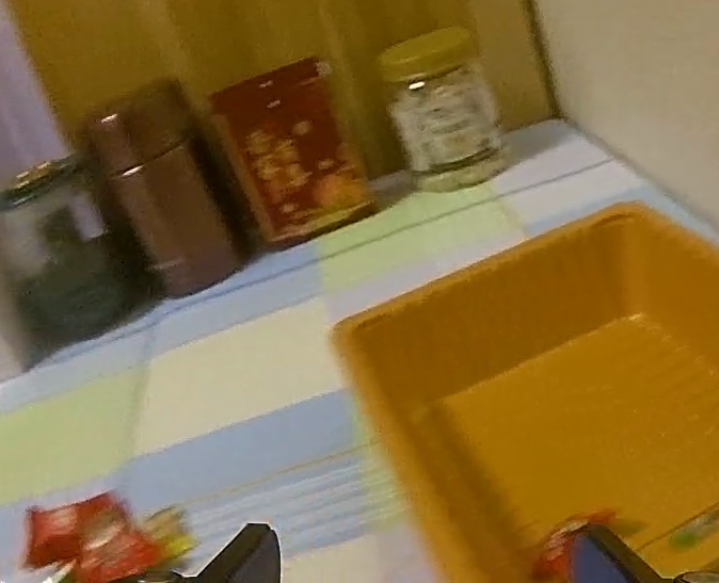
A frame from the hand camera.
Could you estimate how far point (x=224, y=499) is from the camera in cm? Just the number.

48.0

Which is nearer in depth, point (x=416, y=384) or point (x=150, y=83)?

point (x=416, y=384)

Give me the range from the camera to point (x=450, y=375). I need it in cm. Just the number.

48.2

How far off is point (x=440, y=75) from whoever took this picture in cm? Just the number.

71.8

